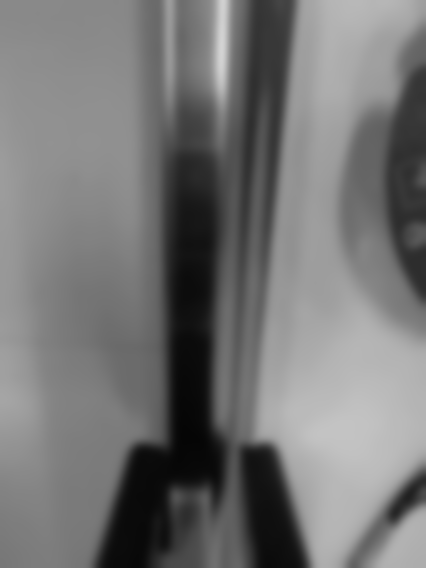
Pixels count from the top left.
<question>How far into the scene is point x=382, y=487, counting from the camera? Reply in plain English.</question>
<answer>Depth: 11.7 cm.</answer>
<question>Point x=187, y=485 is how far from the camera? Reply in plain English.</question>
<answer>Approximately 8.7 cm.</answer>
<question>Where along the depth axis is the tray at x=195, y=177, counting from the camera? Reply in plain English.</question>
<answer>Approximately 7.1 cm.</answer>
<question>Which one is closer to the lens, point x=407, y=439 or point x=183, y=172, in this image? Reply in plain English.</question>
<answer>Point x=183, y=172 is nearer.</answer>
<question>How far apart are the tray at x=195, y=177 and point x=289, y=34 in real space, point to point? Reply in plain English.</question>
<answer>Roughly 4.3 cm in a straight line.</answer>
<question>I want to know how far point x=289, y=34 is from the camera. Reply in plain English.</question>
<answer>8.0 cm or so.</answer>
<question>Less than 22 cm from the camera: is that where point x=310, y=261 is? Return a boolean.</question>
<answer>True</answer>
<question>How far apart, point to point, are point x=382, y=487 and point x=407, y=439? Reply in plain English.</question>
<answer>Around 2.0 cm, point to point.</answer>
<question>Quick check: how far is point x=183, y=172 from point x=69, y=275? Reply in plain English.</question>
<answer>About 4.9 cm, straight-line.</answer>
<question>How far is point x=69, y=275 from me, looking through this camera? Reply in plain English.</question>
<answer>I'd say 9.9 cm.</answer>
